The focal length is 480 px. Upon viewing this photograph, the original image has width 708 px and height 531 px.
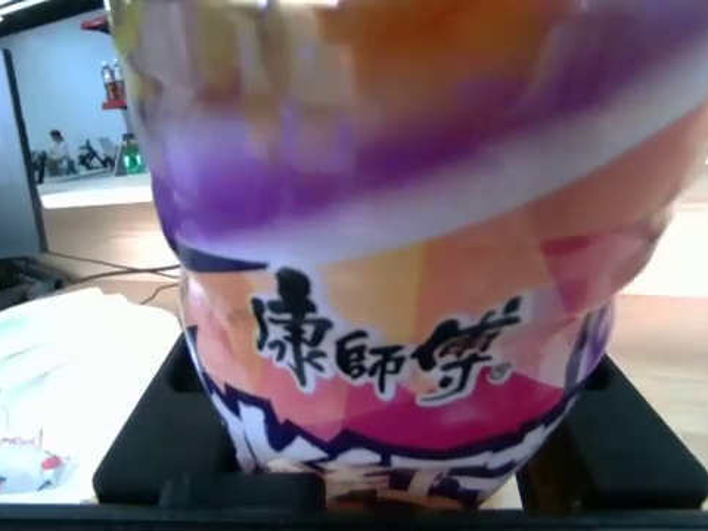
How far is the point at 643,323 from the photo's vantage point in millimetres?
450

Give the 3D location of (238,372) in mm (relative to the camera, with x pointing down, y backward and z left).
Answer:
(14, -62, 15)

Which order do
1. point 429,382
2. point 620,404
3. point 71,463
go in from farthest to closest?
point 71,463
point 620,404
point 429,382

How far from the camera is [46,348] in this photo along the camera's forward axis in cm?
50.0

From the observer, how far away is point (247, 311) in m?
0.057

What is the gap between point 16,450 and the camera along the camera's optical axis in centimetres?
39.7

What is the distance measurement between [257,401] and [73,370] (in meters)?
0.453

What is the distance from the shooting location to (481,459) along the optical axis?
6.8 centimetres

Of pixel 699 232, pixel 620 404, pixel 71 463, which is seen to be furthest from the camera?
pixel 699 232

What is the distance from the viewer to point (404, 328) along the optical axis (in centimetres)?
5.5

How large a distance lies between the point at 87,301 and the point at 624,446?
0.519 metres

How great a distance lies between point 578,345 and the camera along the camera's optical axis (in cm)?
6.5

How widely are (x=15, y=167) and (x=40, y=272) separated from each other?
264 millimetres

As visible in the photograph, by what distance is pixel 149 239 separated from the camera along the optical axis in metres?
0.735

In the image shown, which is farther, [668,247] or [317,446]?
[668,247]

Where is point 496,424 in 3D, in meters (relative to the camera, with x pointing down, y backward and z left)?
(0.021, -0.065, -0.019)

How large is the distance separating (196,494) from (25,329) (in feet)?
1.753

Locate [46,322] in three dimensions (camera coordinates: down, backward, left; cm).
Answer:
(6.0, -48.9, 32.4)

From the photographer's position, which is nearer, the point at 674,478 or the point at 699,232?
the point at 674,478

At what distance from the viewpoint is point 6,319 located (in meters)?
0.472

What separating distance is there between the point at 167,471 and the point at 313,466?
0.82 inches

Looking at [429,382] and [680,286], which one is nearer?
[429,382]
